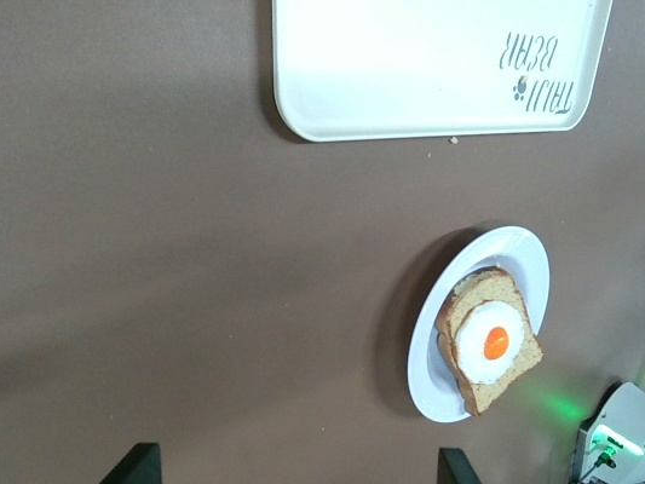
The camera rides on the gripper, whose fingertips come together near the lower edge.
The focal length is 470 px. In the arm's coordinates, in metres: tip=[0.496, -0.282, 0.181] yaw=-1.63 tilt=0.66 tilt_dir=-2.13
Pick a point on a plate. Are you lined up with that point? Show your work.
Plate: pixel (428, 375)
Going straight down, the gripper lands at: (151, 303)
Gap right in the picture: about 0.246 m
Gap up in the picture: about -0.134 m
Picture right, in the arm's axes = (cos(yaw), sin(yaw)) = (cos(-1.63), sin(-1.63)) = (-0.059, -0.998)
Picture up, in the arm's axes = (-sin(yaw), cos(yaw)) = (0.998, -0.059)
Move = gap right * picture right + gap up * picture up = 0.246 * (-0.059, -0.998) + (-0.134) * (0.998, -0.059) = (-0.148, -0.238) m
Goal = tip + move = (0.496, -0.282) + (-0.148, -0.238) = (0.348, -0.520) m
Distance to move = sqrt((-0.148)^2 + (-0.238)^2) = 0.280 m
Lined up (within 0.02 m)? 0.280 >= 0.02, so no
